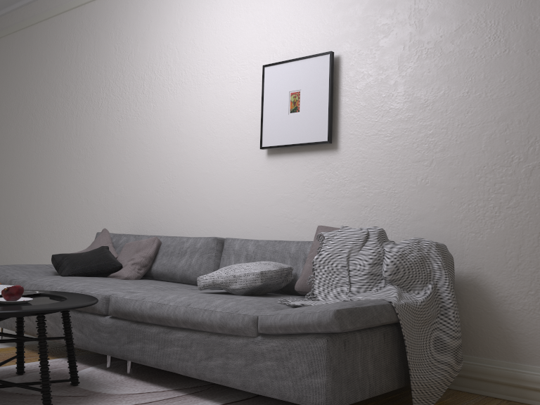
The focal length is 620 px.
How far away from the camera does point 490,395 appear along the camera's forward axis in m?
3.12

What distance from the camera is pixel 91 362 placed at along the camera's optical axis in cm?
361

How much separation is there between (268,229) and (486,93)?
1660 mm

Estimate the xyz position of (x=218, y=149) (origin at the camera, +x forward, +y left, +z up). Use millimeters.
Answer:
(4550, 378, 389)

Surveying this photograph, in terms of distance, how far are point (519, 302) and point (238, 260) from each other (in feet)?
5.36

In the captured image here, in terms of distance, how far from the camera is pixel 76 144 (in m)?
5.83

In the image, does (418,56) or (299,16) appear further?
(299,16)

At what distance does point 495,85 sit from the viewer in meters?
3.20

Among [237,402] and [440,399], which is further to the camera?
[440,399]

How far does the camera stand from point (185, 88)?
15.9ft

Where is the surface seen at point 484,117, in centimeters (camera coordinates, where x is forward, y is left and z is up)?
(323, -112, 44)

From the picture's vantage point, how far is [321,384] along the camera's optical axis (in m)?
2.41

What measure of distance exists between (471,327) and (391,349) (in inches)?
27.0

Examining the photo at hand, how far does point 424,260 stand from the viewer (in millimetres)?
3049

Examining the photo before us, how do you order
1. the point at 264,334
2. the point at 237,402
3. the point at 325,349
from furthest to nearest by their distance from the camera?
the point at 237,402
the point at 264,334
the point at 325,349

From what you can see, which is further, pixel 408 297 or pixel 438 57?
pixel 438 57

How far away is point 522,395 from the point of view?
3012 mm

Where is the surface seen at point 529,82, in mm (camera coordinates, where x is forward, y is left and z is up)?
(3086, -1295, 598)

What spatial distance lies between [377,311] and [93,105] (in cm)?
395

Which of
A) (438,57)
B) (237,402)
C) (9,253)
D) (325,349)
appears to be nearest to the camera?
(325,349)

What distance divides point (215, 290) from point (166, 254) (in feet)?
2.64

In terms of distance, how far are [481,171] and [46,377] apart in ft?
7.58

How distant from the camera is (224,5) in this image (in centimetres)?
460
